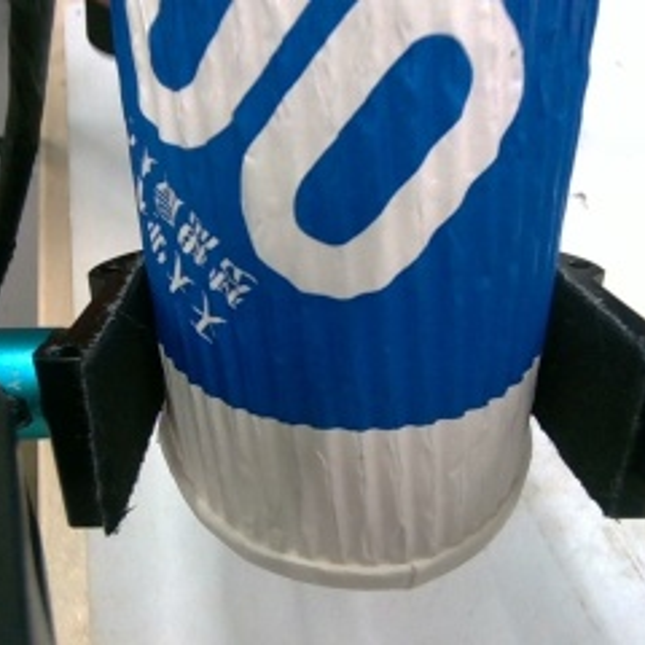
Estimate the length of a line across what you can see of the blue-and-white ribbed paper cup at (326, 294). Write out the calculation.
Physical size ≈ 5.7 cm
Edge pixels: (154, 294), (549, 294)
Apparent size = 549 - 154 = 395 px
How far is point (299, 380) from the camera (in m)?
0.076
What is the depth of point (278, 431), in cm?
8.0
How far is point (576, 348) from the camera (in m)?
0.090
